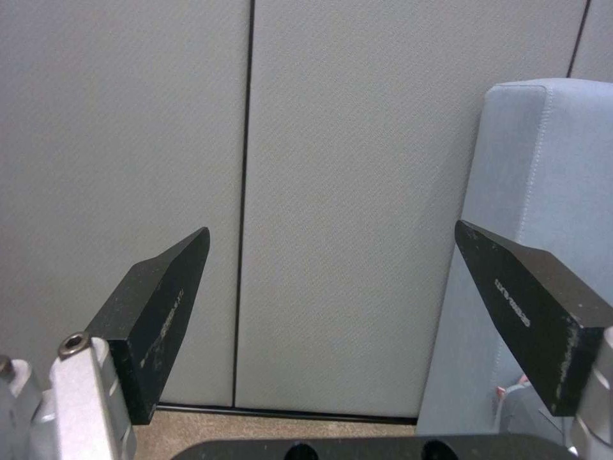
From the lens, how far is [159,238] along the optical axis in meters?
0.496

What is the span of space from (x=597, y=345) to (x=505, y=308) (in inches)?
1.02

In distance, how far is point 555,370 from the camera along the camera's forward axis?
0.261 feet

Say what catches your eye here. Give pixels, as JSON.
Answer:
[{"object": "grey wall panels", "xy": [345, 191]}]

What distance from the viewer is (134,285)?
0.091 metres

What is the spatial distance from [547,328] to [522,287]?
0.011 meters

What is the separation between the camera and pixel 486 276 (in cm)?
10.8

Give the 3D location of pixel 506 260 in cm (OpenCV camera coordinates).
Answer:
(6.3, 0.7, 9.8)

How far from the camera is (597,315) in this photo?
0.075 meters

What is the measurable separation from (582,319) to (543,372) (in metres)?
0.016

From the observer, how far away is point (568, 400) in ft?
0.258

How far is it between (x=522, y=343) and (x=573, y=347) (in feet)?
0.058

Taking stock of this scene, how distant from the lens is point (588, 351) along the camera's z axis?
73 millimetres

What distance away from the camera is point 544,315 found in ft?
0.270

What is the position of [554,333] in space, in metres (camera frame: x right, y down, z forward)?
(0.064, 0.020, 0.079)
